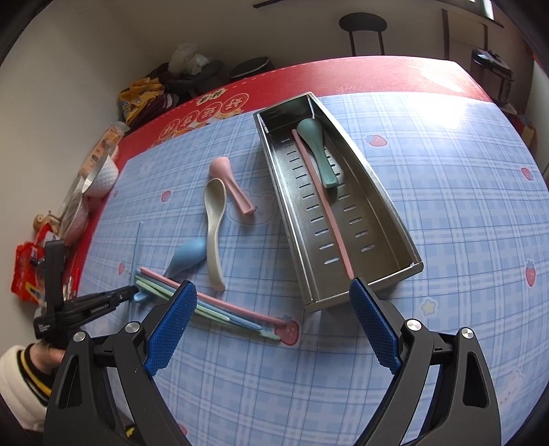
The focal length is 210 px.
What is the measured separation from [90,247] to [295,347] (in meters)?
0.56

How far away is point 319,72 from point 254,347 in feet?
1.68

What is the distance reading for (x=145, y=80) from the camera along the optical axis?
0.76m

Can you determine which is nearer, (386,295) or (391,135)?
(386,295)

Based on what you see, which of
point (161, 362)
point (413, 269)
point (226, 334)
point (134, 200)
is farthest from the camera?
point (134, 200)

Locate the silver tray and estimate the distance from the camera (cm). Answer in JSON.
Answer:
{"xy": [377, 192], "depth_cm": 16.6}

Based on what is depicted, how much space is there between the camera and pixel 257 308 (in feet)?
0.66

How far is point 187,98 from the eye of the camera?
943mm

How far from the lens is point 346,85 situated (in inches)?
12.35

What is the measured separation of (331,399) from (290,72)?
0.59 meters

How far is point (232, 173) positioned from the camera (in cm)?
28.9

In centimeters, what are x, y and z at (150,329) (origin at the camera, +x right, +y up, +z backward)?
(-5.0, -4.2, -7.0)

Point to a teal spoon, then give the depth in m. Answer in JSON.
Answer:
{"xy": [317, 147], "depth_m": 0.253}

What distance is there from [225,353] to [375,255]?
179 millimetres

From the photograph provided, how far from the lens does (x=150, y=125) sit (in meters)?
0.60

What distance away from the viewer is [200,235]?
0.27 m

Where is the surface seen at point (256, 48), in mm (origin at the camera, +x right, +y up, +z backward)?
(-82, 1004, -872)

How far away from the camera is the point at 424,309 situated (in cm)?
14.1

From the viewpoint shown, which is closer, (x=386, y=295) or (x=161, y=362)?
(x=161, y=362)
